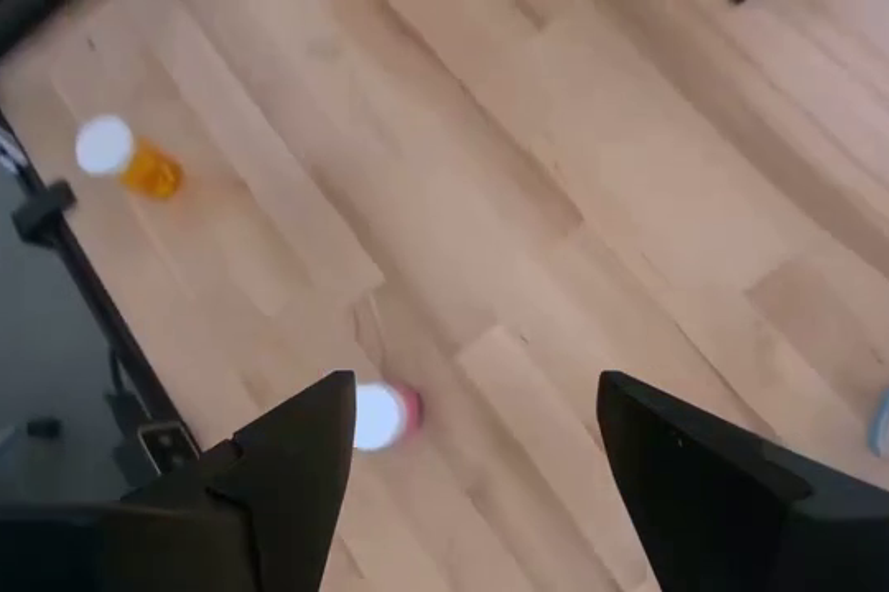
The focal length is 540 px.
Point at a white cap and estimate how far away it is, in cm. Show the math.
Pixel: (104, 147)
Opposite edges: (105, 115), (105, 175)
Size in pixels = 175 - 115 = 60 px
Real size ≈ 4.6 cm
Distance = focal length * real size / size in pixels = 540 * 4.6 / 60 = 41.4 cm
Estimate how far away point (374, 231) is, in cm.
41.1
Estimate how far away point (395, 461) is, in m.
0.382
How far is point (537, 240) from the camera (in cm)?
38.7
